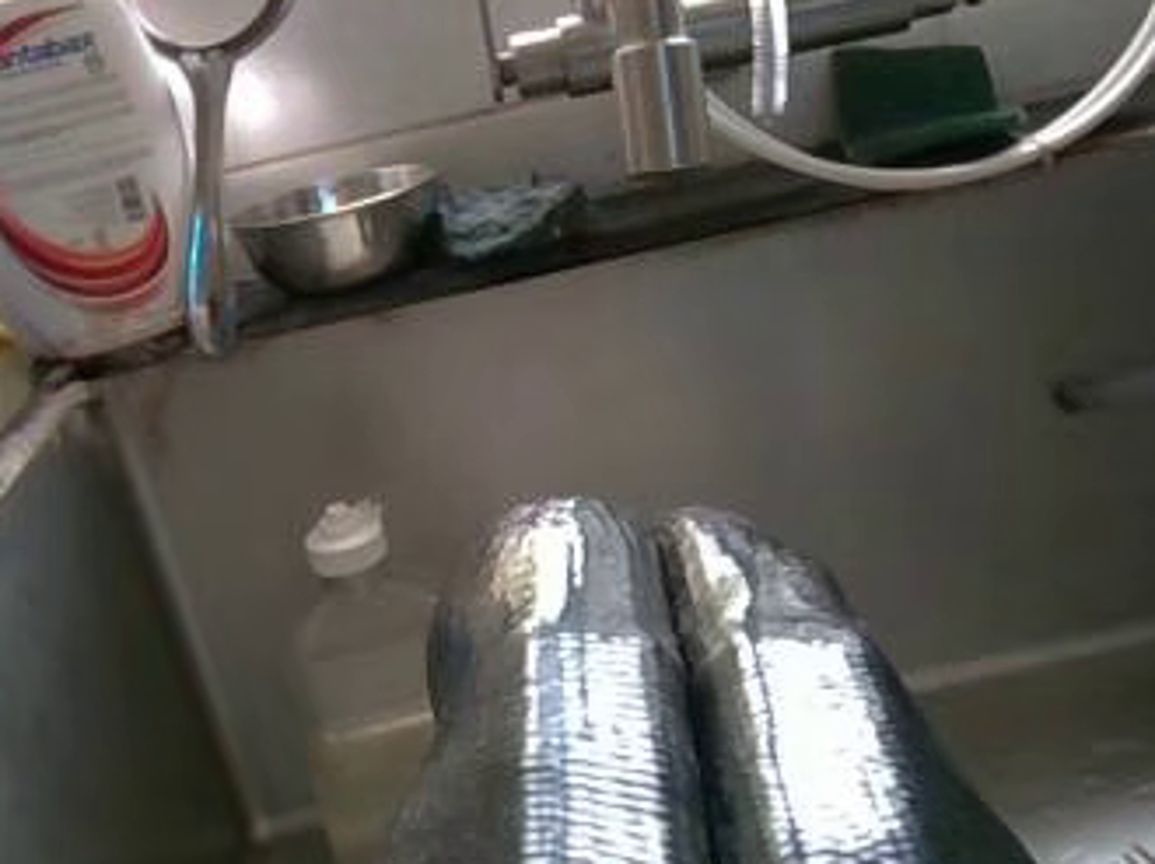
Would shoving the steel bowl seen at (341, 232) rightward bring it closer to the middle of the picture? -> Yes.
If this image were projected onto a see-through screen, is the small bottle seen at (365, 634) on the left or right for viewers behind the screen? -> Right.
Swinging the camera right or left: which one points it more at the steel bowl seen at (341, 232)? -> Left.
